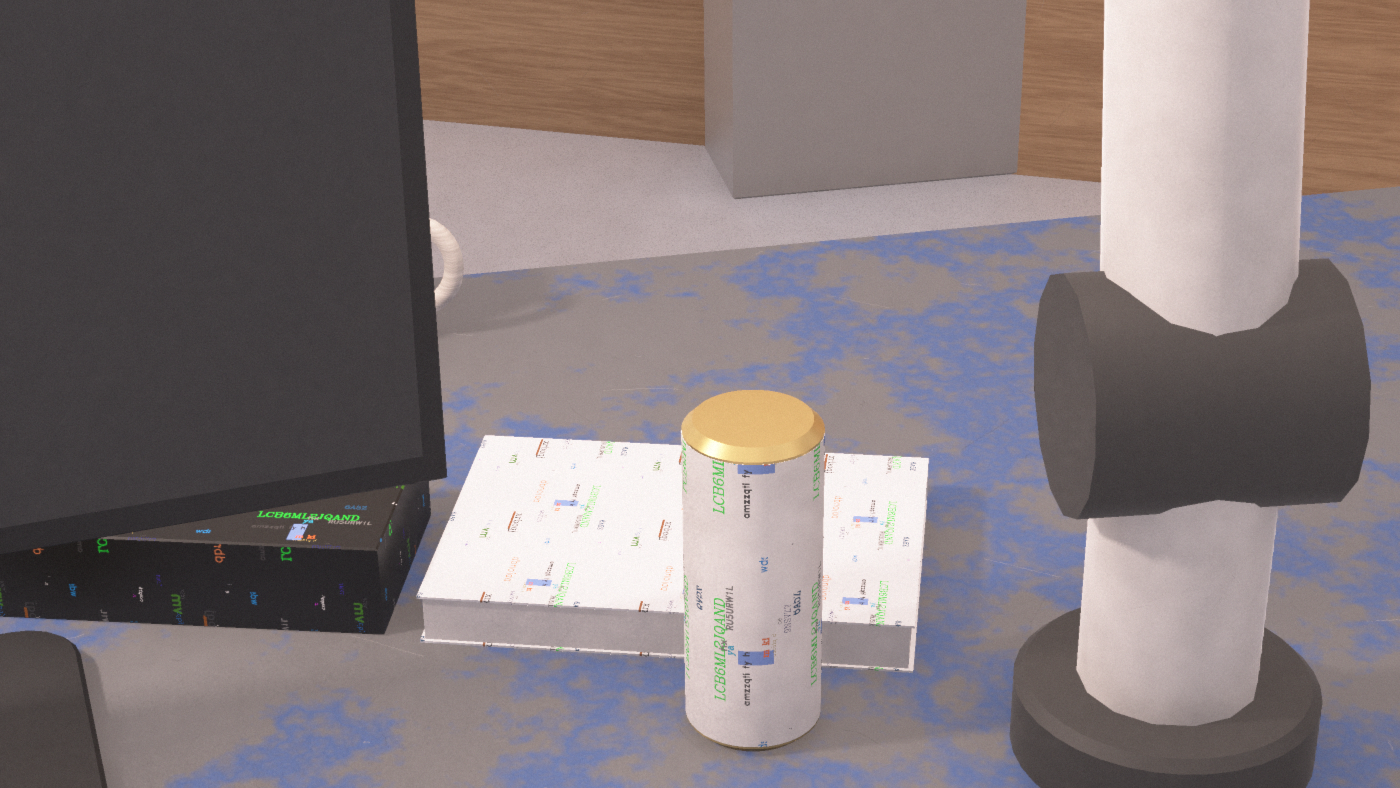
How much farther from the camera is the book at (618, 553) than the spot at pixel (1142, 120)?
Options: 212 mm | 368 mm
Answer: 212 mm
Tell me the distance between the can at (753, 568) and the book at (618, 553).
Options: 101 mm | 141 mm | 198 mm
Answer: 141 mm
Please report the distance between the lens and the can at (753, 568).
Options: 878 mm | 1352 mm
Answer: 878 mm
